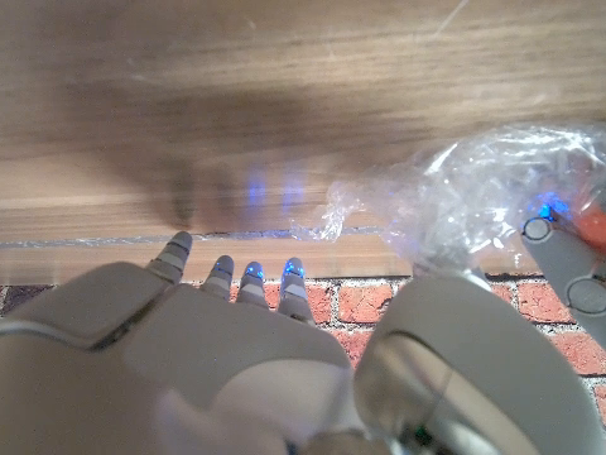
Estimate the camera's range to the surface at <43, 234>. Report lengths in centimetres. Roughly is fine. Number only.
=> 20
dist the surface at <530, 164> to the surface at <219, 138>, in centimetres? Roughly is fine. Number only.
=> 11
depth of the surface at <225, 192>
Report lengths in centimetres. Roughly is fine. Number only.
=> 14
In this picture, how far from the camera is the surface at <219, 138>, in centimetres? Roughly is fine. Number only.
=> 10
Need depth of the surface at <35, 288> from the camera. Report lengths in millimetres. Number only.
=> 471
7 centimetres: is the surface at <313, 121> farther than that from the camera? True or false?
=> true
